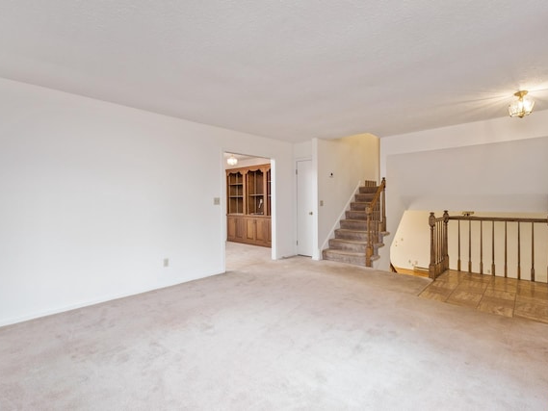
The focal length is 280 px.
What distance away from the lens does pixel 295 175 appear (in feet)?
19.6

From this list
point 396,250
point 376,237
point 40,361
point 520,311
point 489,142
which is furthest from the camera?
point 396,250

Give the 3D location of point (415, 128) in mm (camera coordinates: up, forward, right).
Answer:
(1294, 4620, 2381)

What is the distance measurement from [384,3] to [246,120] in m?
2.74

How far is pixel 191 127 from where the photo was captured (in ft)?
13.9

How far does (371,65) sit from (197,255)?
136 inches

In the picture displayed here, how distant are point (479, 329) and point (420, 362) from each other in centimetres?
93

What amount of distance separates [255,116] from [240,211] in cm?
475

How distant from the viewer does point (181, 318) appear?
115 inches

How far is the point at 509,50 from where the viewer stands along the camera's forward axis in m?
2.13

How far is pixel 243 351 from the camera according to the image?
2.26 metres

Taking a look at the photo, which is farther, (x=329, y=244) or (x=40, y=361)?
(x=329, y=244)

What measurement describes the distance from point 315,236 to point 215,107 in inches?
125

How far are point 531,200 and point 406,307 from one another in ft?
11.6

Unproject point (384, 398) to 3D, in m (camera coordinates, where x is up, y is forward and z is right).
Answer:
(-1.20, 1.72, 0.69)

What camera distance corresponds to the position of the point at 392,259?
28.4ft

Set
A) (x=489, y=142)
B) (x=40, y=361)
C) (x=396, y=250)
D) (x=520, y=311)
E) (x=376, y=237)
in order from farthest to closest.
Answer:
(x=396, y=250) > (x=376, y=237) > (x=489, y=142) > (x=520, y=311) > (x=40, y=361)

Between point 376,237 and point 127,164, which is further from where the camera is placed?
point 376,237

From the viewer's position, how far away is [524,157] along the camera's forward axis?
4153 mm

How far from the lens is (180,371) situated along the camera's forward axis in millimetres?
2027

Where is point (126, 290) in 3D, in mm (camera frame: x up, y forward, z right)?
(-1085, 3616, -1883)

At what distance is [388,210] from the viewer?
5750 mm

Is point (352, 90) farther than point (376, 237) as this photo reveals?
No
